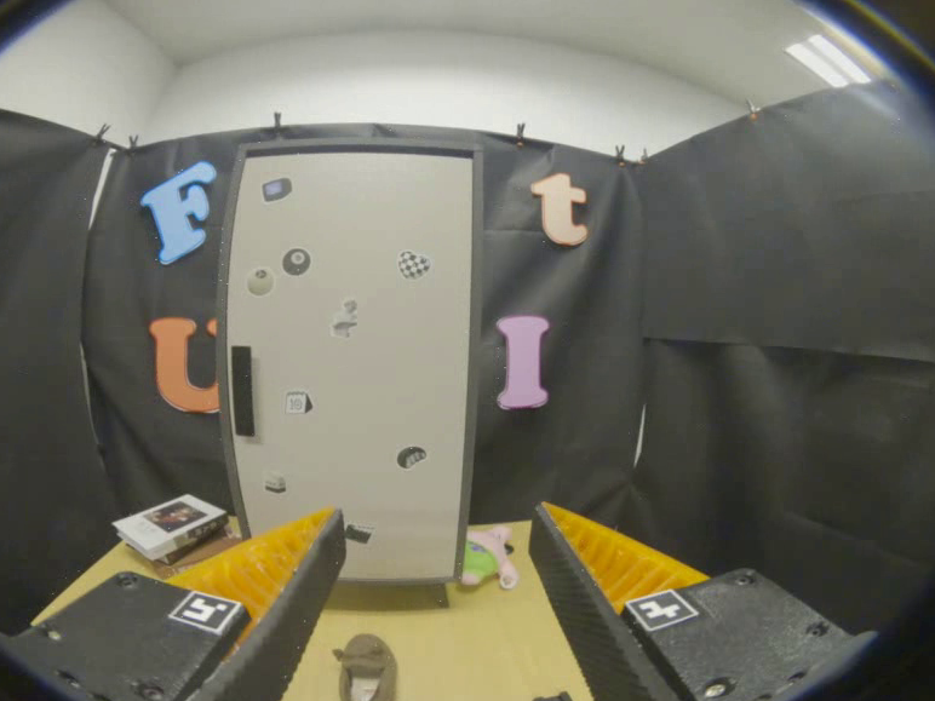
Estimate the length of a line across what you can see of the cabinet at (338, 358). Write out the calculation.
Physical size ≈ 35.6 cm
Endpoints: (225, 354), (470, 363)
Size in pixels = √((470 − 225)² + (363 − 354)²) = 245 px
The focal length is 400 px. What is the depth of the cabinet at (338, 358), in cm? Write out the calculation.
Depth = focal length × physical size ÷ size in pixels = 400 × 35.6 ÷ 245 = 58.1 cm
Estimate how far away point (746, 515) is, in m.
0.796
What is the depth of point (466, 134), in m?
1.070
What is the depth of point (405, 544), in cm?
59.1
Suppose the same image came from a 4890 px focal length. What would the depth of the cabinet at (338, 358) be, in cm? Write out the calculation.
Depth = focal length × physical size ÷ size in pixels = 4890 × 35.6 ÷ 245 = 710.5 cm
